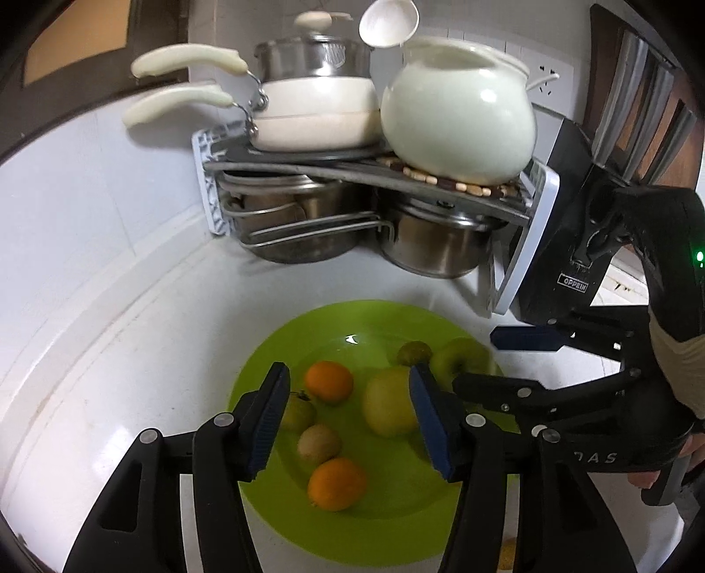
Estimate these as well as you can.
The point at (x=463, y=466) has a depth from the camera of 6.1 cm.
The range from the camera to the point at (x=142, y=199) is 24.9 cm.
distance from the point at (x=550, y=231) to the point at (x=336, y=198) is roughly 23.5 cm
Measured from the camera, the point at (x=336, y=198) is 27.9 cm away.
From the lens, the point at (x=509, y=395) is about 11.3 cm away.
The distance from the camera to the point at (x=550, y=231) is 21.9 cm.
